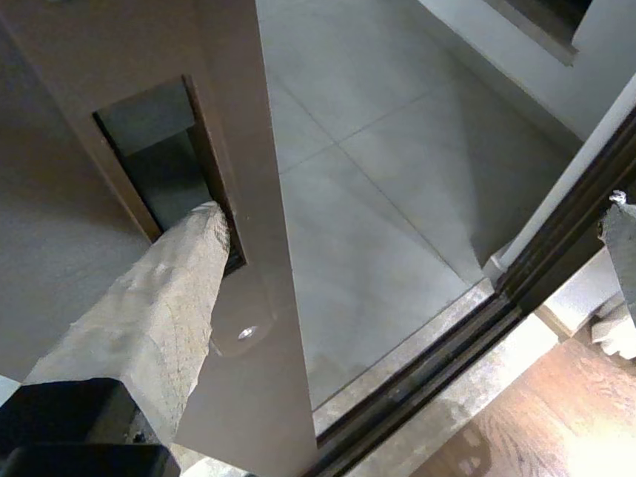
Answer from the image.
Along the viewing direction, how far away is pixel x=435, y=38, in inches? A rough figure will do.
Approximately 62 in.
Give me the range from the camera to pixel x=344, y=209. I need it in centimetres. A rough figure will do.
Maybe 132 cm.
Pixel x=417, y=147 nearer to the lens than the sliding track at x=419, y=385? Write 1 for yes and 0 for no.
0
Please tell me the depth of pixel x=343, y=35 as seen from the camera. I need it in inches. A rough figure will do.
Roughly 64 in.
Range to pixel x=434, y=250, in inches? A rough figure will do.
50 in, roughly.
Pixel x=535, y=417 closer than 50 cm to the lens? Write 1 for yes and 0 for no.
0
